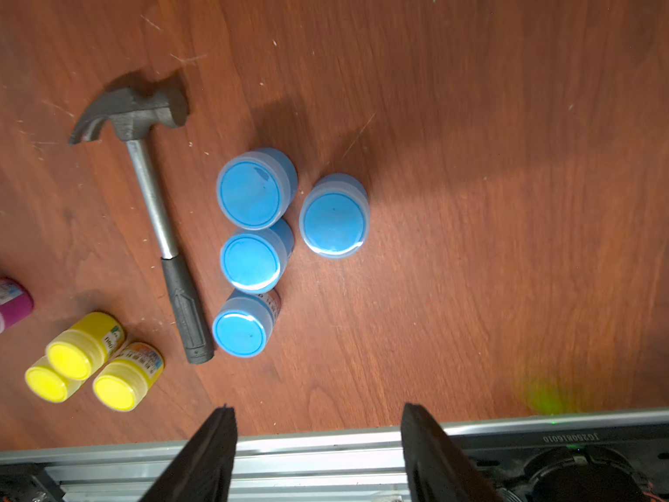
* **left-right and up-down from the gripper axis to the hammer located at (132,112):** 3.7 inches left and 3.3 inches up.
* **fingertips to the blue can located at (258,179):** 3.7 inches.
* **the hammer located at (132,112) distance along gripper axis:** 3.7 inches.
